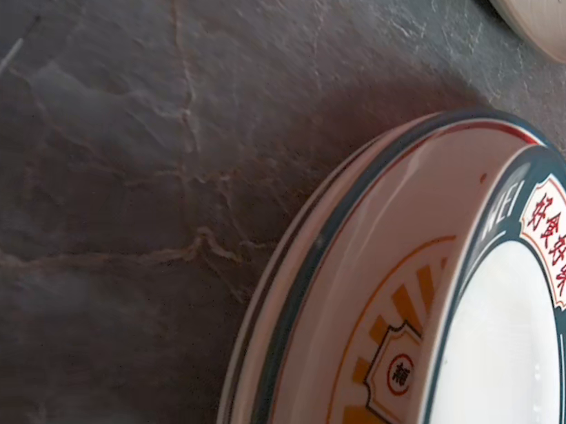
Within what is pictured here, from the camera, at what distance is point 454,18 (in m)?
0.192

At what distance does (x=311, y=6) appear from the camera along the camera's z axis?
0.154 meters

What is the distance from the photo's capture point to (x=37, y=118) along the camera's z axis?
0.379 ft

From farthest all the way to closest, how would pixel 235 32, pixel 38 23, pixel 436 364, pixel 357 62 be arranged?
pixel 357 62, pixel 235 32, pixel 38 23, pixel 436 364

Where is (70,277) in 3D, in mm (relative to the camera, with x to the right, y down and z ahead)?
(-45, 14, 116)

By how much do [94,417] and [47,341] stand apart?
0.064ft

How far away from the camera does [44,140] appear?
0.115 meters

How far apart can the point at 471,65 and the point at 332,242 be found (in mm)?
136

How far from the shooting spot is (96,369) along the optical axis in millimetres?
116

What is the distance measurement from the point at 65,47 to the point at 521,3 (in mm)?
182

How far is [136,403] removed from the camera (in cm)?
12.0

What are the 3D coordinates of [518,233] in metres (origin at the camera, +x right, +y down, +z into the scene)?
(0.084, 0.007, 0.152)

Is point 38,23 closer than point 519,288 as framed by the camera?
Yes

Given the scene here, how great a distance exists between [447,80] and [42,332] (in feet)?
0.525

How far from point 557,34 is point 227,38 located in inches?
6.65

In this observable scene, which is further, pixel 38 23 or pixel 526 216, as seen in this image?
pixel 526 216

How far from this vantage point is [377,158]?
0.116 m

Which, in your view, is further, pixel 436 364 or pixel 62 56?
pixel 62 56

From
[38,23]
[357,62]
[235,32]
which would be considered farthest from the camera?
[357,62]

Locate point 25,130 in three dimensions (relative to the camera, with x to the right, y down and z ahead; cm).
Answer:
(-5.1, -1.5, 11.4)

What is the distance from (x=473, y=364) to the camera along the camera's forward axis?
158mm

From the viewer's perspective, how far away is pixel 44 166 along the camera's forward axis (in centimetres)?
11.5
